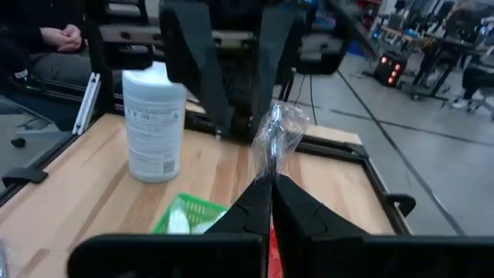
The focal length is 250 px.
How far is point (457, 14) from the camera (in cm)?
393.4
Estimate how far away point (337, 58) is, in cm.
20.4
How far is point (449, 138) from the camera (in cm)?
335.5
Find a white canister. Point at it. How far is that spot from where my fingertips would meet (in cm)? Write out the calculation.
Where the fingertips would meet: pixel (271, 182), depth ≈ 10.9 cm
White canister: pixel (155, 96), depth ≈ 40.2 cm
Forward = object depth - fingertip depth = 40.2 - 10.9 = 29.3 cm
Right of the fingertips ≈ -15.8 cm
Down from the fingertips ≈ -8.8 cm
Distance = sqrt(forward^2 + right^2 + down^2) = sqrt(29.3^2 + (-15.8)^2 + (-8.8)^2) = 34.4 cm
